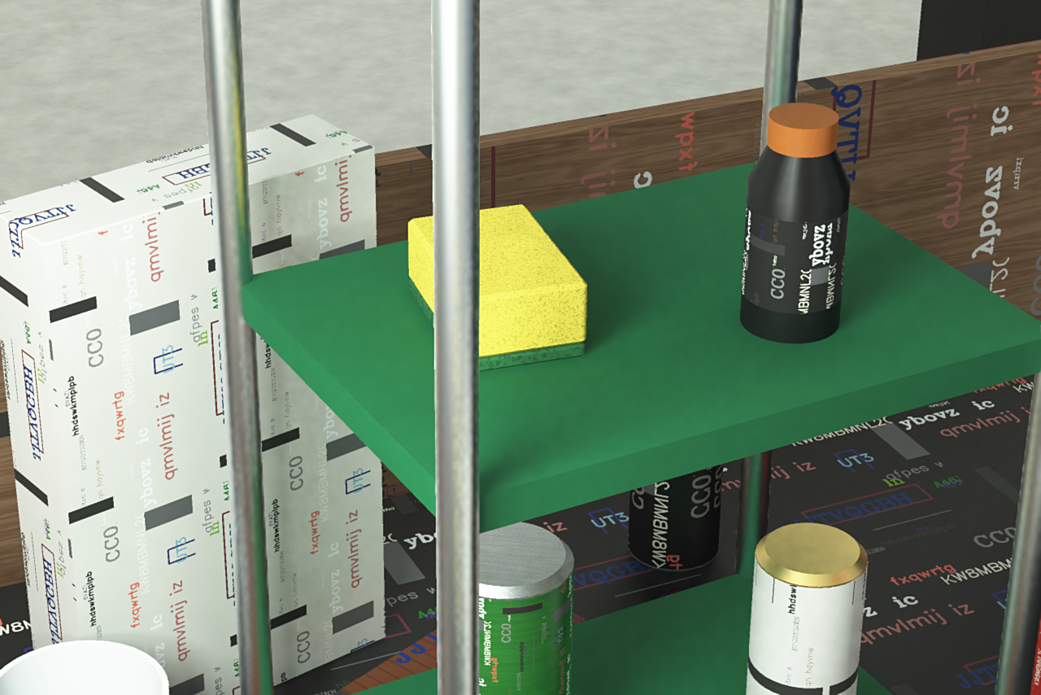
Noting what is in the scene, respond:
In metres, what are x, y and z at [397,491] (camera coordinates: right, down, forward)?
(-0.087, 0.101, 1.668)

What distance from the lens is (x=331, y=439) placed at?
1.232 metres

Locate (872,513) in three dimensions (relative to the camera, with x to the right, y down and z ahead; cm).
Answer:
(21.3, 10.1, 143.4)

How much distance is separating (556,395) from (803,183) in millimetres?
139

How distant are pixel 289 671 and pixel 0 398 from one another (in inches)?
13.29

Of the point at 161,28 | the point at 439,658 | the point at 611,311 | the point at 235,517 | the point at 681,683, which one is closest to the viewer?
the point at 439,658

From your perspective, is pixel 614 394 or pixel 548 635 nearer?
pixel 614 394

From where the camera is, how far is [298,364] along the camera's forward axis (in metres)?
1.048

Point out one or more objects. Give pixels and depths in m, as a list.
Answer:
- sponge (512,289): 1.010 m

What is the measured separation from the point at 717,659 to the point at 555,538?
0.550ft

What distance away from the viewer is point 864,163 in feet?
5.640

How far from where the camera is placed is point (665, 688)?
1.246 m

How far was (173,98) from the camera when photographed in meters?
4.129

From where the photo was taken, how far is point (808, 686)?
1125 millimetres

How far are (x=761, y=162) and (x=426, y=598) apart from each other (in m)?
0.425

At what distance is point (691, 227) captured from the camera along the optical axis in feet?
3.775

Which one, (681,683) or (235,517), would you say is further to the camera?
(681,683)

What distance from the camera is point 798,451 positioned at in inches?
59.04
